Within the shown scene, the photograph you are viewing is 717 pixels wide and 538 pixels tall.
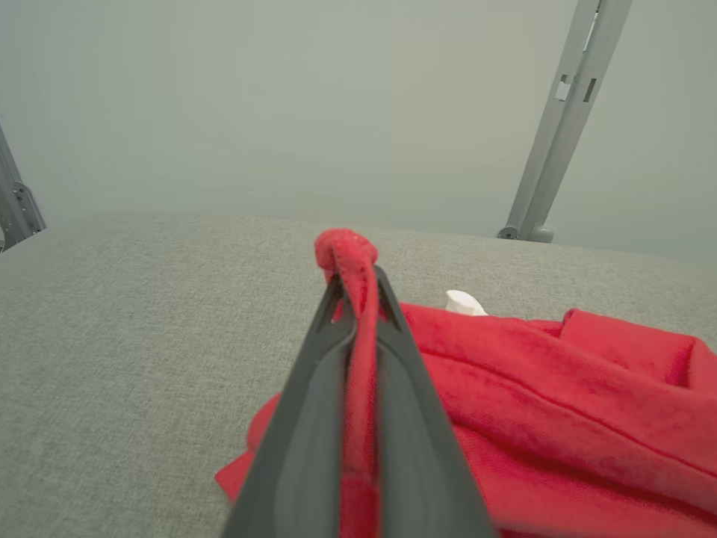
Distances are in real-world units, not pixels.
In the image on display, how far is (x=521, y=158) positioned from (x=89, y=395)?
0.655 meters

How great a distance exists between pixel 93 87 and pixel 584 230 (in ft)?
2.963

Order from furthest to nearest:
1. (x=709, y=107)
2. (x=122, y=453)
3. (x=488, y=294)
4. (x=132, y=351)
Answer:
(x=709, y=107) > (x=488, y=294) > (x=132, y=351) > (x=122, y=453)

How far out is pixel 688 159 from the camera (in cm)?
60.6

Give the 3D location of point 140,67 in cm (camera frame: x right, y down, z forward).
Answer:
(-34.6, -32.1, 54.6)

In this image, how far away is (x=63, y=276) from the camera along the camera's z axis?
0.922 ft

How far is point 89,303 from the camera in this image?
25.5 centimetres

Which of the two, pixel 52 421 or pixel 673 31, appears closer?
pixel 52 421

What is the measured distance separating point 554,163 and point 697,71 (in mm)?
232

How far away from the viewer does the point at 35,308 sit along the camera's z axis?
0.816ft

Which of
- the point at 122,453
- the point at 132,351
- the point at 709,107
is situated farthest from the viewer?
the point at 709,107

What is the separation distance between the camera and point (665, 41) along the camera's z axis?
511 millimetres

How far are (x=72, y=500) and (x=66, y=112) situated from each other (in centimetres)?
68.8

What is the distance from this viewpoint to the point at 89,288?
0.269 m

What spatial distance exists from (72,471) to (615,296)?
0.383 meters

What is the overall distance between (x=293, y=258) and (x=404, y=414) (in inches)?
10.48

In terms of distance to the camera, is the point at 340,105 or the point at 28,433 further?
the point at 340,105

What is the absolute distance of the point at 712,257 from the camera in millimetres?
699

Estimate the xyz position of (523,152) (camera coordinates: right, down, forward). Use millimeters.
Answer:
(279, -198, 612)

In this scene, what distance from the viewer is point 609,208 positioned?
0.665 meters

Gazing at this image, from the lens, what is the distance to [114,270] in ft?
0.950

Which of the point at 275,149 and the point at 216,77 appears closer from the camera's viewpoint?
the point at 216,77

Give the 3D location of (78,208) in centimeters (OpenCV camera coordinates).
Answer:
(-56.5, -12.3, 70.1)
